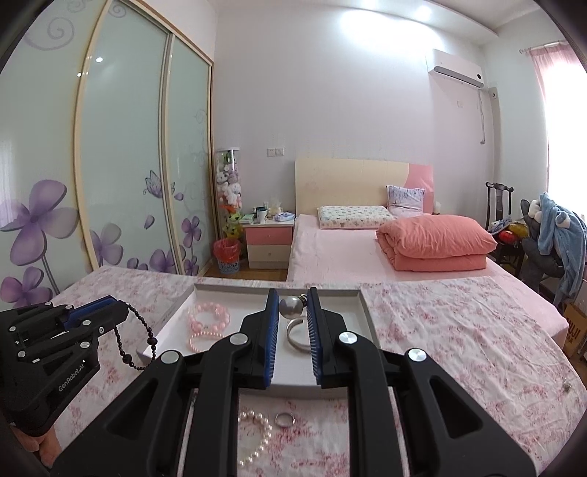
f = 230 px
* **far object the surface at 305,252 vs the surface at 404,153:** the surface at 404,153
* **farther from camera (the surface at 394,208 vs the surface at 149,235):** the surface at 394,208
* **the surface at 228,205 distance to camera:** 7 ft
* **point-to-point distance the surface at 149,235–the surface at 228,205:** 3 ft
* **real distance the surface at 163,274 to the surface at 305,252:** 3 ft
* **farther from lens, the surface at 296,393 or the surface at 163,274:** the surface at 163,274
